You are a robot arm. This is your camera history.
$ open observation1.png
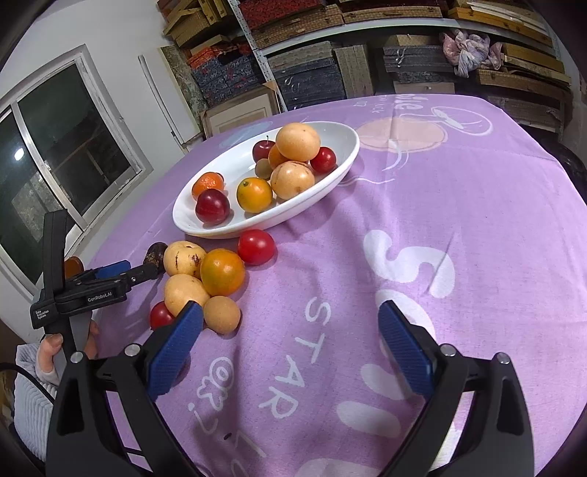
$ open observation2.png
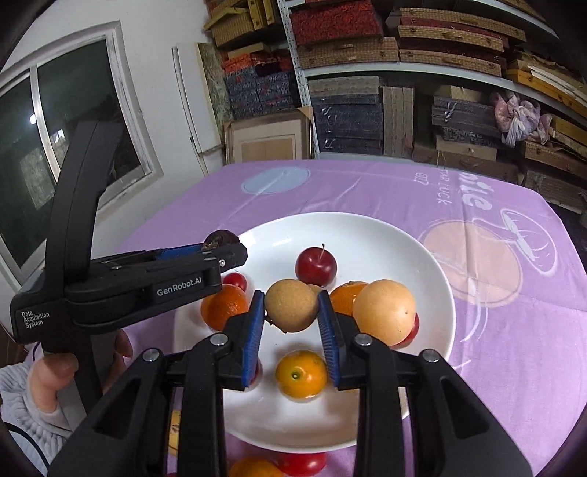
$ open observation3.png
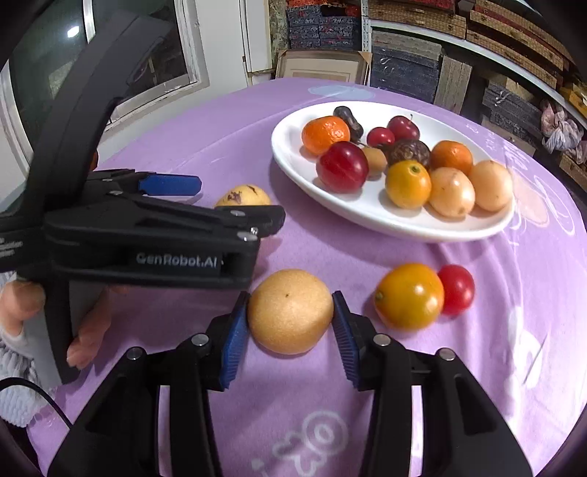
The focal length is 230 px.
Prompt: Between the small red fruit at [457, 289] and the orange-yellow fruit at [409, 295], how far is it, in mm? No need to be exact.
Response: It comes to 39 millimeters.

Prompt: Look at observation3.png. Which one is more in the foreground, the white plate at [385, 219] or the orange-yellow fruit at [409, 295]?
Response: The orange-yellow fruit is closer to the camera.

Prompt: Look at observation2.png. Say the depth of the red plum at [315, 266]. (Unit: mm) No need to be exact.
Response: Estimated at 208 millimeters.

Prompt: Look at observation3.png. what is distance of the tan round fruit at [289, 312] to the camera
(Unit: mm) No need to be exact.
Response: That's 100 millimeters.

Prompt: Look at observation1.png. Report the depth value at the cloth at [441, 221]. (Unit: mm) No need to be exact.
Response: 161 millimeters or so.

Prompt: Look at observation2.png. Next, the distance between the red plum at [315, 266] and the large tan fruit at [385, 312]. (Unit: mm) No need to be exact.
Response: Around 93 millimeters, point to point.

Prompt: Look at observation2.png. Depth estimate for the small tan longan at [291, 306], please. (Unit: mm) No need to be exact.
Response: I'd say 114 millimeters.

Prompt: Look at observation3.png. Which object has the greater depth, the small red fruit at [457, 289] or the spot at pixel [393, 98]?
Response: I'd go with the spot at pixel [393, 98].

